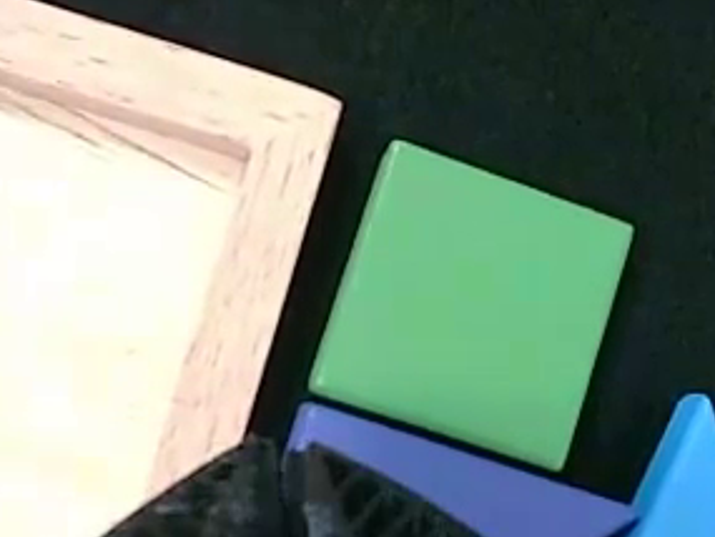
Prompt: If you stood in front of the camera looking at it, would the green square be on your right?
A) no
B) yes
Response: A)

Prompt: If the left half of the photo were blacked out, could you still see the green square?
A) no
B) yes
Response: B)

